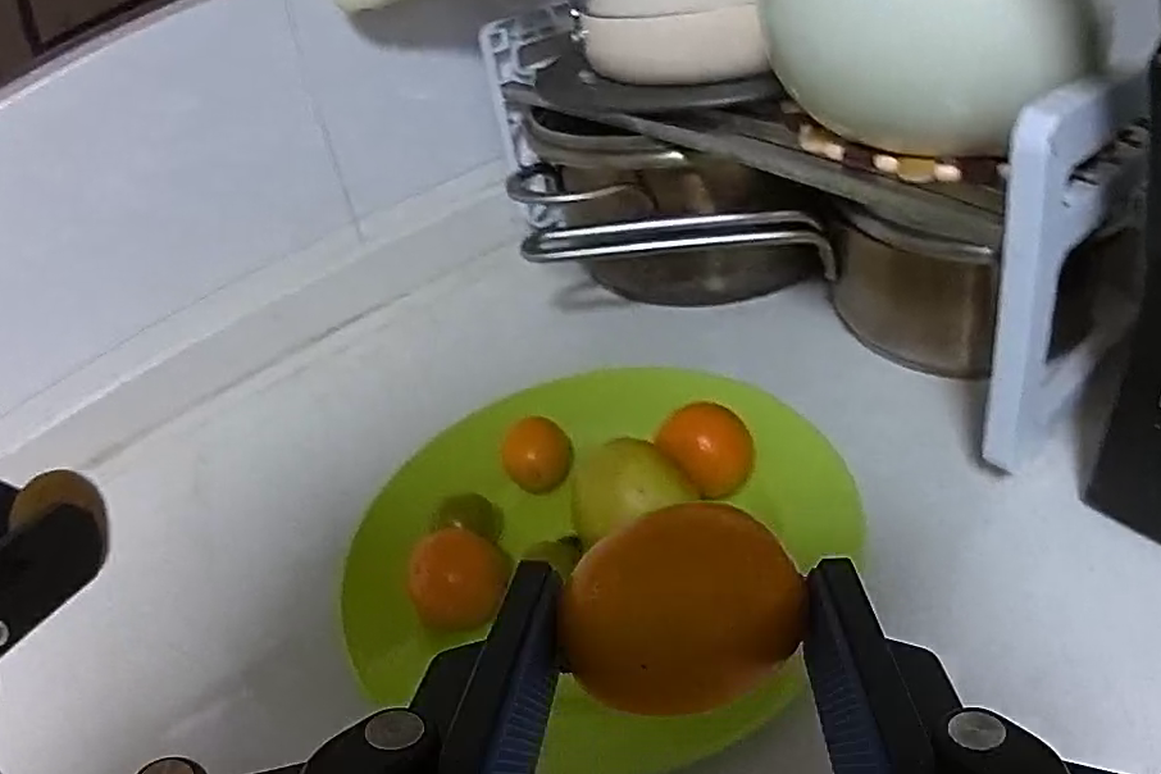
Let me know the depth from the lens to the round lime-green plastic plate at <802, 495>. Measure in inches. 12.9
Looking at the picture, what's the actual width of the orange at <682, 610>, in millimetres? 35
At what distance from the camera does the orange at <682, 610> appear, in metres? 0.103
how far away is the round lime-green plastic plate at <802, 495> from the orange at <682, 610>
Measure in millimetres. 231
